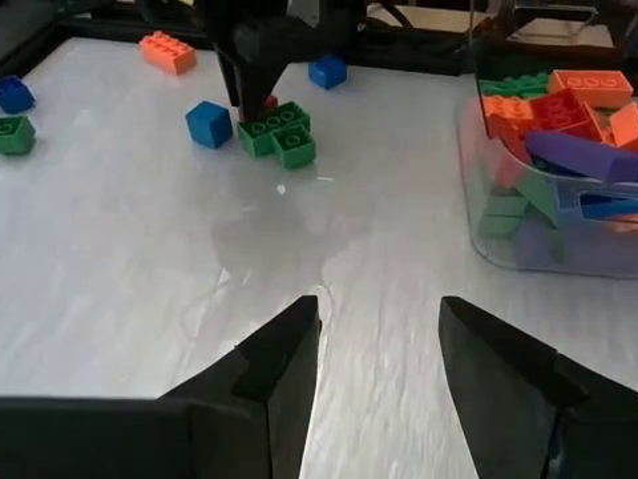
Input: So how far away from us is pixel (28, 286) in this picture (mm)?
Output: 332 mm
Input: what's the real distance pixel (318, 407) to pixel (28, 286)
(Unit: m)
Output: 0.241 m
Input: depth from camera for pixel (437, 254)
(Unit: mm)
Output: 345 mm
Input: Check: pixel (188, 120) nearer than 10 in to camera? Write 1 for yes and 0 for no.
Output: 0
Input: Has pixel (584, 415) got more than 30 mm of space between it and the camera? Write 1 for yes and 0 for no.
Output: 1
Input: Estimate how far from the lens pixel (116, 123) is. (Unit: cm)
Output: 45.7 cm
